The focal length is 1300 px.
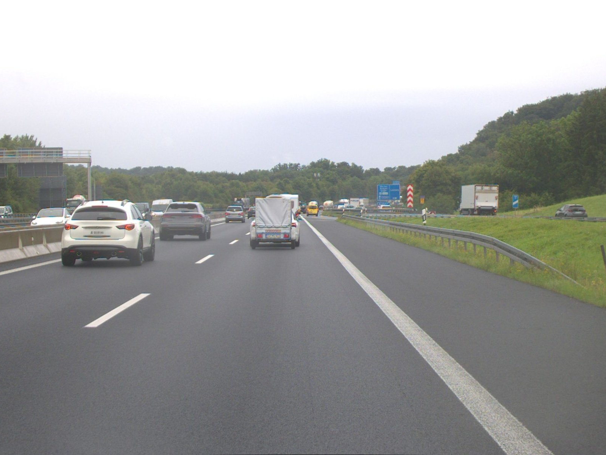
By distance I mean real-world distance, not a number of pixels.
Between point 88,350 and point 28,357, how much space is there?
26.2 inches

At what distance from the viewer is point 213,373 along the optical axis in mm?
11799

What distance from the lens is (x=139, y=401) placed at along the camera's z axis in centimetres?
1007

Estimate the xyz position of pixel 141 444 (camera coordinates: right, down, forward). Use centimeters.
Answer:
(-103, 138, 831)

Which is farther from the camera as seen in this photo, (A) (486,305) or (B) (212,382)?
(A) (486,305)

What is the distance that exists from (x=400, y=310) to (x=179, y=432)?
10457mm

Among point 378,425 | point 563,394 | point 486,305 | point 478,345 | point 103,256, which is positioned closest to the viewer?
point 378,425

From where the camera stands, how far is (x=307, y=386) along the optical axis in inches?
433

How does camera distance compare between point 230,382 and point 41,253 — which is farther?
point 41,253

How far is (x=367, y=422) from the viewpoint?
925 centimetres

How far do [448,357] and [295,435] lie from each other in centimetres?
472

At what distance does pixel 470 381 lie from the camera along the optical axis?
11.2m

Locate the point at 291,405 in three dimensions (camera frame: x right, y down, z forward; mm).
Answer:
(-89, 1350, 9915)

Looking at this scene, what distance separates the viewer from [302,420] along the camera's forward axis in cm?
920

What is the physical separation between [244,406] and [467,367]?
3139 mm

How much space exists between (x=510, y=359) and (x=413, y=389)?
7.74 feet

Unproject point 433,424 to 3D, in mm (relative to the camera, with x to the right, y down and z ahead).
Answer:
(910, 1368, 9089)

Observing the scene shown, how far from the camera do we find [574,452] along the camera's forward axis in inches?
321

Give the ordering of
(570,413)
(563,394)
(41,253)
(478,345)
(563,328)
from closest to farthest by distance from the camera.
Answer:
(570,413) < (563,394) < (478,345) < (563,328) < (41,253)

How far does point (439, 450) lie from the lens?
8.24 meters

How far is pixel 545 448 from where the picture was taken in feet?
26.9

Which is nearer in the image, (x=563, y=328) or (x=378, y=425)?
(x=378, y=425)

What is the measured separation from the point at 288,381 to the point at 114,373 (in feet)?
5.10
